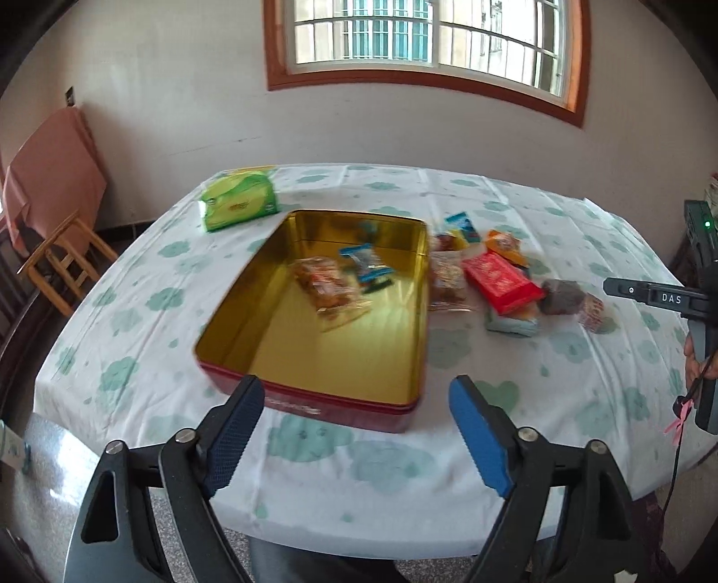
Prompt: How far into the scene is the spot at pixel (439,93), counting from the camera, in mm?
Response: Approximately 913 millimetres.

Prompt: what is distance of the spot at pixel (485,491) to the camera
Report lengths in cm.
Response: 16 centimetres from the camera.

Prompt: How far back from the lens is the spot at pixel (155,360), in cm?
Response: It's 24 centimetres away.

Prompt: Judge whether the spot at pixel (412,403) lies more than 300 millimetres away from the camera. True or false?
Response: False.

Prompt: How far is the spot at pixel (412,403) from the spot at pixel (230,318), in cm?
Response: Roughly 18 centimetres in a straight line.

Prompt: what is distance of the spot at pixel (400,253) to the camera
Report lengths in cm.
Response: It's 35 centimetres away.

